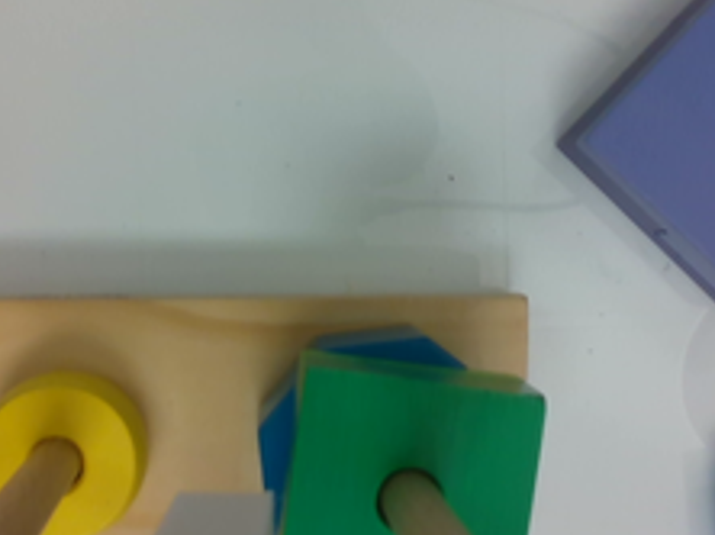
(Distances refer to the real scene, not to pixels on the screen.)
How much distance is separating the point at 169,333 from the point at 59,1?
0.108 metres

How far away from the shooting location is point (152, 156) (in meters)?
0.307

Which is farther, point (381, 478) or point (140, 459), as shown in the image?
point (140, 459)

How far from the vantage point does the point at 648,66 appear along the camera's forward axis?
298 mm

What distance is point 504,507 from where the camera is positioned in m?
0.239

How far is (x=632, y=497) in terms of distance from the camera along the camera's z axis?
329mm

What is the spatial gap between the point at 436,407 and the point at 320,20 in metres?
0.136

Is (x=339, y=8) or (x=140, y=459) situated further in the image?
(x=339, y=8)

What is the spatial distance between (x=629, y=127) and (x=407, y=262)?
0.078 meters

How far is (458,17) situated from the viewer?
314 mm

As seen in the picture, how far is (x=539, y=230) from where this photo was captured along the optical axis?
0.321 meters

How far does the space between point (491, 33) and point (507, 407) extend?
0.133 meters

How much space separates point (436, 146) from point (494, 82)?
0.090 ft

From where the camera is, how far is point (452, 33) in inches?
12.36

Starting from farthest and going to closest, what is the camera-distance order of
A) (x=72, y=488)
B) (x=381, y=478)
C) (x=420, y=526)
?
1. (x=72, y=488)
2. (x=381, y=478)
3. (x=420, y=526)

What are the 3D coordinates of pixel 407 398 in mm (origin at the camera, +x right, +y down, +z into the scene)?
(12, 31, 236)

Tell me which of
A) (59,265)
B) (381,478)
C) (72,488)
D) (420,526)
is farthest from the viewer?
(59,265)

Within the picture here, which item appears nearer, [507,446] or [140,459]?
[507,446]

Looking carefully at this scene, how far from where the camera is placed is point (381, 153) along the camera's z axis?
0.314m

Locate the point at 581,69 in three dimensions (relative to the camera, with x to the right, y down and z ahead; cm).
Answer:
(7.1, -6.3, 31.9)

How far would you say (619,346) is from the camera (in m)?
0.326

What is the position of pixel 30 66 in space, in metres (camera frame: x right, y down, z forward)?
(-0.101, -0.062, 0.302)

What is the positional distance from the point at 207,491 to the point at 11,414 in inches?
2.52
